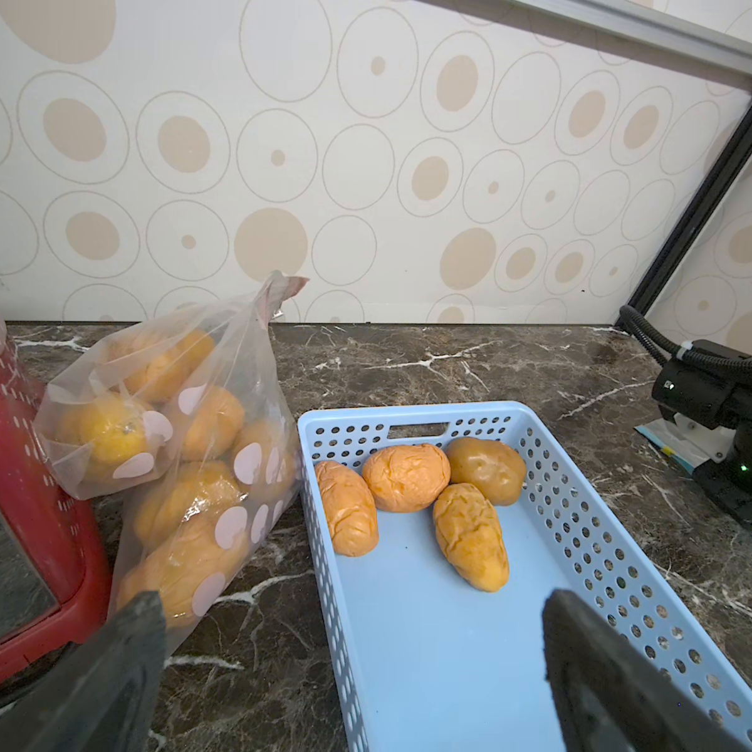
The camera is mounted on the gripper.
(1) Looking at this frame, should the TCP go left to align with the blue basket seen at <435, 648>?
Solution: no
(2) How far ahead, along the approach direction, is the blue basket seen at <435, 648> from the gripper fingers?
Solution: Around 14.0 centimeters forward.
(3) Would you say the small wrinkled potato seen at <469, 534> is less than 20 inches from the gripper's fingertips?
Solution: yes
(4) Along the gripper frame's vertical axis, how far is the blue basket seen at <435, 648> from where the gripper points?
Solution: In the gripper's own frame, the vertical correction needed to align with the blue basket seen at <435, 648> is 23.9 centimeters down.
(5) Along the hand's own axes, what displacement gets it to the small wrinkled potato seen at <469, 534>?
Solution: Move the gripper 9.8 centimeters right, 18.8 centimeters down and 20.0 centimeters forward.
